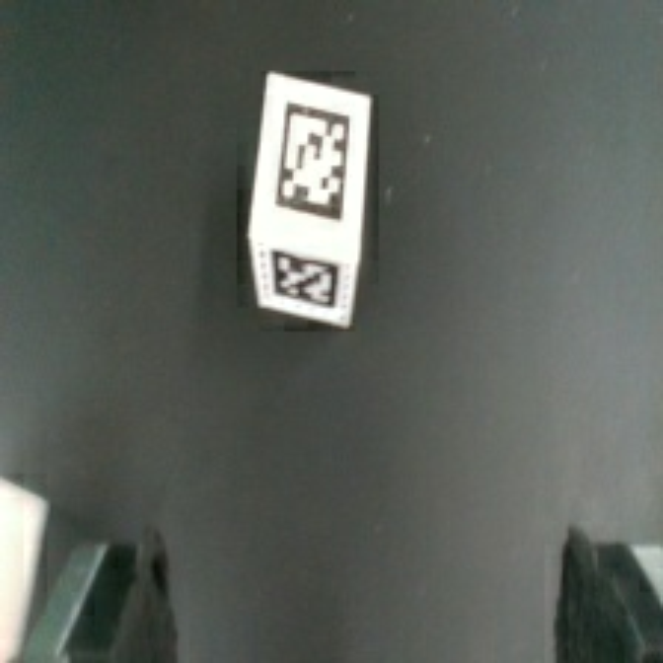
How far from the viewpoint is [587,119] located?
7.01 inches

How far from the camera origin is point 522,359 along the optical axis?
158mm

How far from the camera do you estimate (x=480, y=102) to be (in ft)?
0.581

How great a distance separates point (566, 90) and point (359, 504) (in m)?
0.121

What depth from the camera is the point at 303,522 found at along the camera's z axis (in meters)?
0.143

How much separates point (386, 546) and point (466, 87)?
0.333 feet

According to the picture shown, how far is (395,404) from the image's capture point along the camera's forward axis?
0.152 m

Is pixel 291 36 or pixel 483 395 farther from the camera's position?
pixel 291 36

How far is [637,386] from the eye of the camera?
0.158 m

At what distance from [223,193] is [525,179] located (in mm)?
109

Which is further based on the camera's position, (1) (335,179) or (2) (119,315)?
(2) (119,315)

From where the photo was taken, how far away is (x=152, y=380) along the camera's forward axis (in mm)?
149

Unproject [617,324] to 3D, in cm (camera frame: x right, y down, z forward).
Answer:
(9.7, 0.0, 16.2)

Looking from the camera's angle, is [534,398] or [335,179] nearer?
[335,179]

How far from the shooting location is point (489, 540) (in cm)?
14.5

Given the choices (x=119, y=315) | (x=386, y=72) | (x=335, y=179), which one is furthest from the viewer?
(x=386, y=72)

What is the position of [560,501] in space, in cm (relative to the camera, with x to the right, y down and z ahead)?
(7.1, 3.1, 14.9)

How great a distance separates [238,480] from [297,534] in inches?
0.81

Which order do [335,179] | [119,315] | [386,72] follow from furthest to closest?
[386,72]
[119,315]
[335,179]

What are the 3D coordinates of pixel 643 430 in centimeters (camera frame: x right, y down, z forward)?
(10.2, 1.9, 15.5)

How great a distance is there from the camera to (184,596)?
5.41 inches

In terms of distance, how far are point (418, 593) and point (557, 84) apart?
12.1 cm
